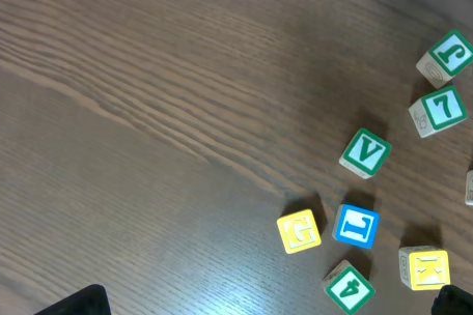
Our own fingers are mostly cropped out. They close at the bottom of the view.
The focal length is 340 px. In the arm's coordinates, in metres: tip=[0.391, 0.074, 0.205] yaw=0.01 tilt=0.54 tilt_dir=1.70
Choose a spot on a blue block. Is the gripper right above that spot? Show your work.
Blue block: at (356, 224)
Going straight down, the gripper lands at: (281, 245)
Gap right in the image ~ 0.060 m
Gap up in the image ~ 0.017 m
Image right, in the arm's axes = (cos(yaw), sin(yaw)) = (cos(0.01), sin(0.01)) = (1.000, 0.010)
Image up, in the arm's axes = (-sin(yaw), cos(yaw)) = (-0.010, 1.000)
Move = gap right * image right + gap up * image up = 0.060 * (1.000, 0.010) + 0.017 * (-0.010, 1.000) = (0.060, 0.018) m
Goal = tip + move = (0.391, 0.074) + (0.060, 0.018) = (0.451, 0.092) m
Distance to move = sqrt(0.060**2 + 0.018**2) = 0.063 m
Lined up (within 0.02 m)? 0.063 >= 0.02, so no
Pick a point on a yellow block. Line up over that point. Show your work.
Yellow block: at (297, 224)
Going straight down, the gripper lands at: (281, 245)
Gap right in the image ~ 0.013 m
Gap up in the image ~ 0.017 m
Image right, in the arm's axes = (cos(yaw), sin(yaw)) = (cos(0.01), sin(0.01)) = (1.000, 0.010)
Image up, in the arm's axes = (-sin(yaw), cos(yaw)) = (-0.010, 1.000)
Move = gap right * image right + gap up * image up = 0.013 * (1.000, 0.010) + 0.017 * (-0.010, 1.000) = (0.013, 0.017) m
Goal = tip + move = (0.391, 0.074) + (0.013, 0.017) = (0.404, 0.091) m
Distance to move = sqrt(0.013**2 + 0.017**2) = 0.021 m
Lined up already (within 0.02 m)? 0.021 >= 0.02, so no
